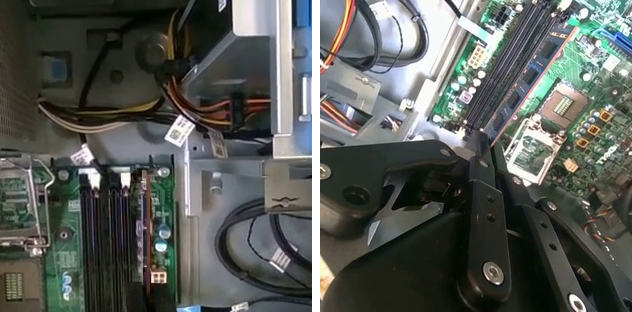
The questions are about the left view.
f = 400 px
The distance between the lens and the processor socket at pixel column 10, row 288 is 27 cm.
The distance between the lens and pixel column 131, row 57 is 30 cm.
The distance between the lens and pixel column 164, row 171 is 29 cm.
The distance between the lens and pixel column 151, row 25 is 30 cm.
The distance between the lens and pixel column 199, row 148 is 30 cm.
